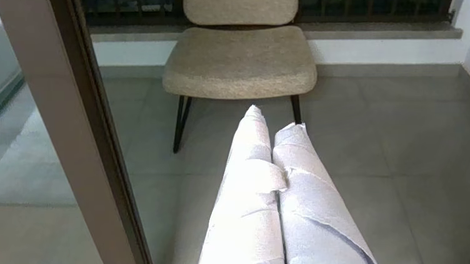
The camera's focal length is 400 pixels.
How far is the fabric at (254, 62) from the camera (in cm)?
164.6
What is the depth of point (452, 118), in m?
1.956
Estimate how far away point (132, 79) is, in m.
2.303
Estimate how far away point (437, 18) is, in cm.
214.6
